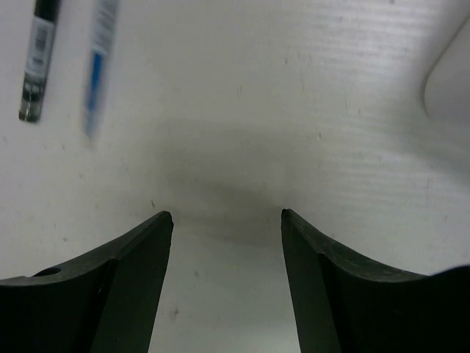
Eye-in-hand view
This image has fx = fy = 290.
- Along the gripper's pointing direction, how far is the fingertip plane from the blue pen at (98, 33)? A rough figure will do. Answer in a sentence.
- The axial distance from the jaws to the blue pen at (98, 33) is 8 centimeters.
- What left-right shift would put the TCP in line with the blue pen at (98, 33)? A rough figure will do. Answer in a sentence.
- Relative to the jaws, the side-to-side position of the blue pen at (98, 33) is 7 centimeters left.
